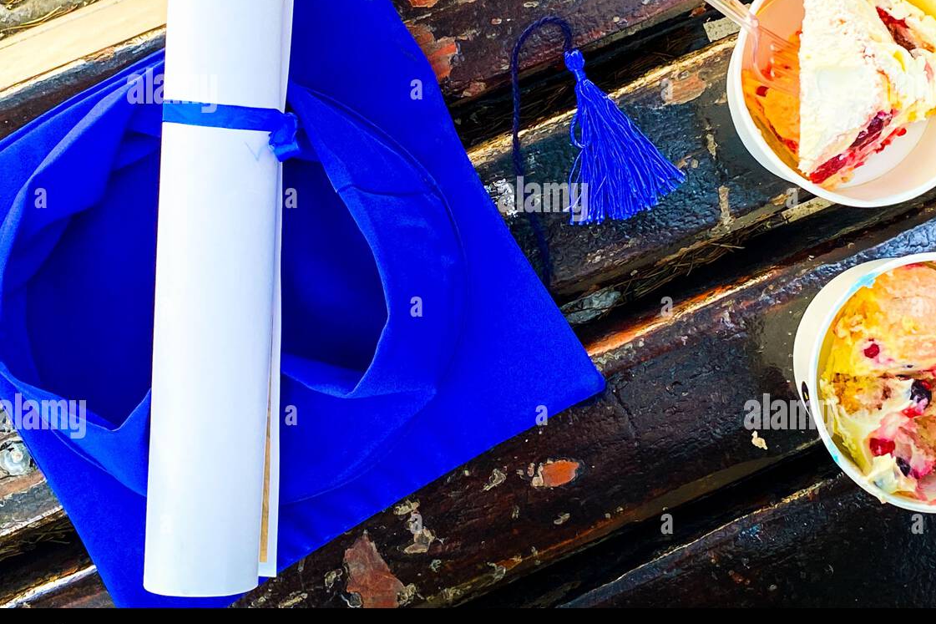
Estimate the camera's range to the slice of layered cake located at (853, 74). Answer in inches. 17.9
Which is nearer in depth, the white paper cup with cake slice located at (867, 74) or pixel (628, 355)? white paper cup with cake slice located at (867, 74)
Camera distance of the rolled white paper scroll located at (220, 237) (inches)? 18.5
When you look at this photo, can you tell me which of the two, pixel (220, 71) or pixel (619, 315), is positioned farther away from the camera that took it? pixel (619, 315)
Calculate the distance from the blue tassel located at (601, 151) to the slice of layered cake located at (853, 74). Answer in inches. 4.5
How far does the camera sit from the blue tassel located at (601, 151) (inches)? 19.8
